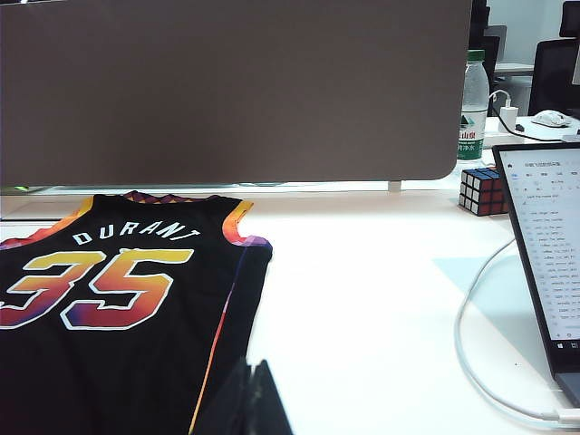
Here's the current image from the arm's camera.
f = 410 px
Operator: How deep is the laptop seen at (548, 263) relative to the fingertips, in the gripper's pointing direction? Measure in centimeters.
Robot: 22 cm
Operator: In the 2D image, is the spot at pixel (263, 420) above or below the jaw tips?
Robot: below
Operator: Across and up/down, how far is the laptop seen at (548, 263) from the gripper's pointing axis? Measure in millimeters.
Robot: 218 mm right, then 134 mm down
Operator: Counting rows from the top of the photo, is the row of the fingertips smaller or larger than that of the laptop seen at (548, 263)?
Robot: larger
